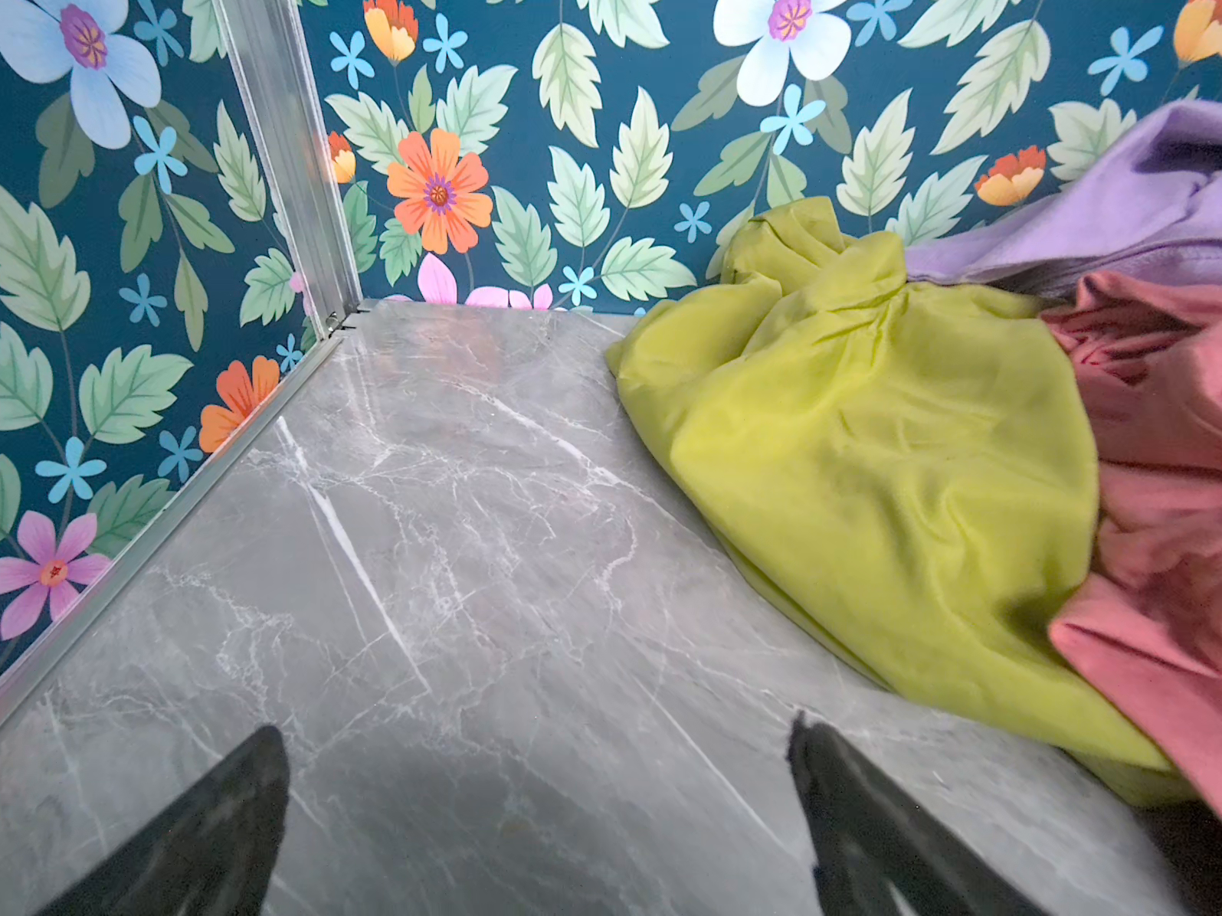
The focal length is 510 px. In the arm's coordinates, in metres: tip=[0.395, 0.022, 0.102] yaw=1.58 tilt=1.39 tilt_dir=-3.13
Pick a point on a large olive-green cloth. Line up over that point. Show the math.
Large olive-green cloth: at (860, 416)
Where the gripper would land: (546, 911)
Gap right in the picture ≈ 0.147 m
Gap up in the picture ≈ 0.156 m
Picture right, in the arm's axes = (cos(yaw), sin(yaw)) = (cos(1.58), sin(1.58)) = (-0.009, 1.000)
Picture up, in the arm's axes = (-sin(yaw), cos(yaw)) = (-1.000, -0.009)
Move = gap right × picture right + gap up × picture up = 0.147 × (-0.009, 1.000) + 0.156 × (-1.000, -0.009) = (-0.157, 0.146) m
Target = tip + move = (0.395, 0.022) + (-0.157, 0.146) = (0.238, 0.168) m
Distance to move = √((-0.157)² + 0.146²) = 0.214 m
Already lined up (within 0.02 m)? 0.214 ≥ 0.02, so no
